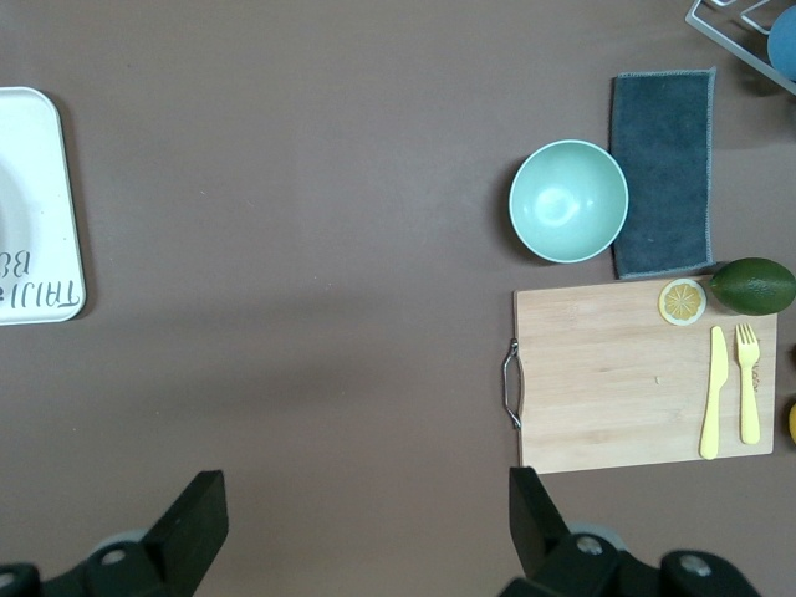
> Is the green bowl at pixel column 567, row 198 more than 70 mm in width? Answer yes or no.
Yes.
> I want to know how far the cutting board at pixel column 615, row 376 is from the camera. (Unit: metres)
Approximately 0.596 m.
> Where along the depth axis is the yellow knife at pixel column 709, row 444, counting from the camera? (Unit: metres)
Somewhere near 0.608 m.
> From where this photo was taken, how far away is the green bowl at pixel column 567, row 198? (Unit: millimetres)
Around 564 mm.
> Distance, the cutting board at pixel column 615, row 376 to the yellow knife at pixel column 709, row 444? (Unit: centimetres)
Best guess: 15.6 cm.
